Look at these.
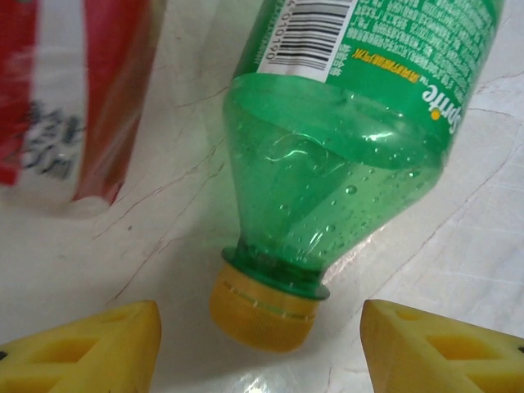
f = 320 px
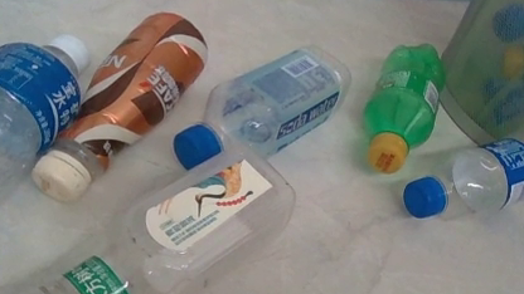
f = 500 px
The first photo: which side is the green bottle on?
right
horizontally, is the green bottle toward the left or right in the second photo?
right
